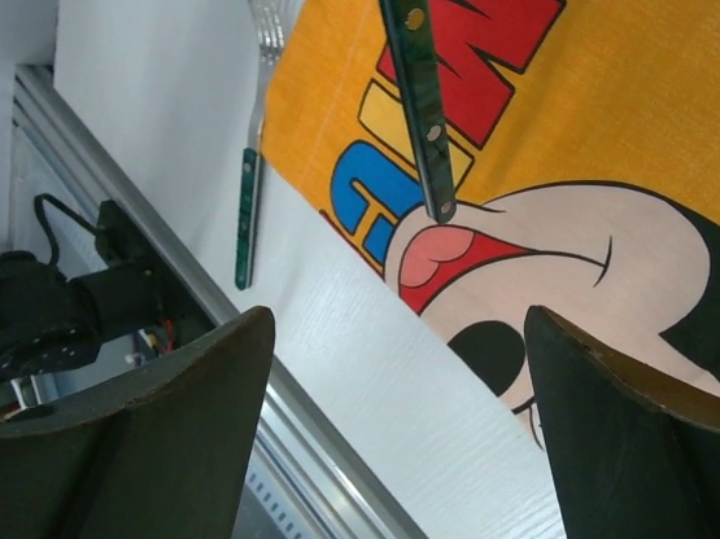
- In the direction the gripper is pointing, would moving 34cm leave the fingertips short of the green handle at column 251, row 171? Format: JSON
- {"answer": false}
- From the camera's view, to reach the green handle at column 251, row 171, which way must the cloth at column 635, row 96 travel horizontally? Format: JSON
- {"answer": "left"}
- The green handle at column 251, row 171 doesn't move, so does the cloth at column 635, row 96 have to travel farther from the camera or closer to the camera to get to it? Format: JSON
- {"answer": "farther"}
